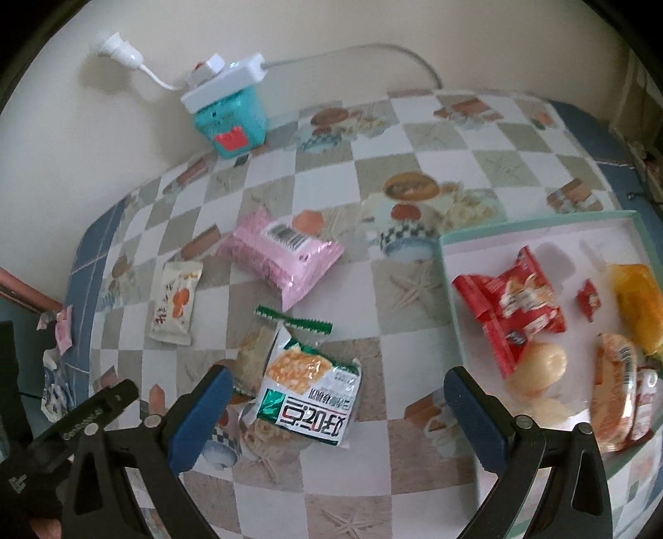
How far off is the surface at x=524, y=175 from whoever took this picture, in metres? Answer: 0.195 metres
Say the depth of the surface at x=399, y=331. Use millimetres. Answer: 179 millimetres
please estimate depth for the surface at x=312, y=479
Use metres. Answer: 0.153 metres
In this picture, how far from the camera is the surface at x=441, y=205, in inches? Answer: 8.1 inches
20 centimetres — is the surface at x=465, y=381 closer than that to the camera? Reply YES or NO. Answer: YES
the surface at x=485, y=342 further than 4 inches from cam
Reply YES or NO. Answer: YES
